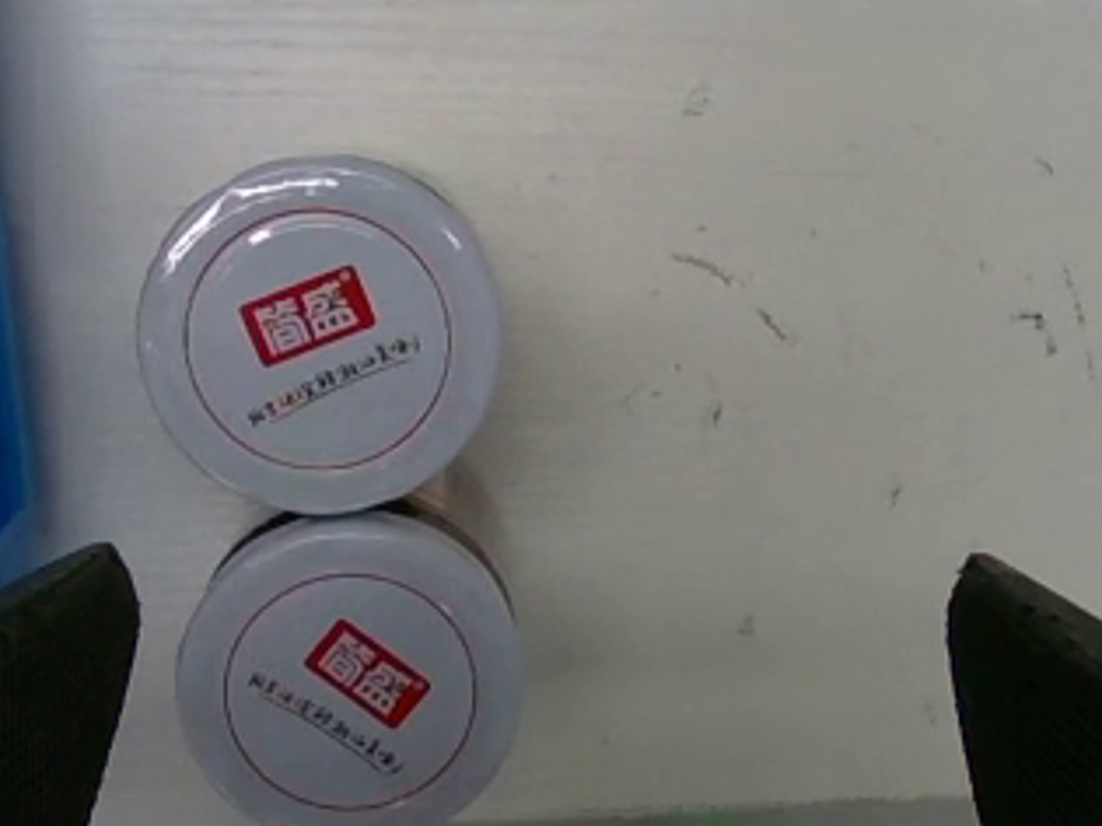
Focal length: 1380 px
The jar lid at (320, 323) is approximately 0.059 m in width.
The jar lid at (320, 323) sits 0.231 m from the camera.
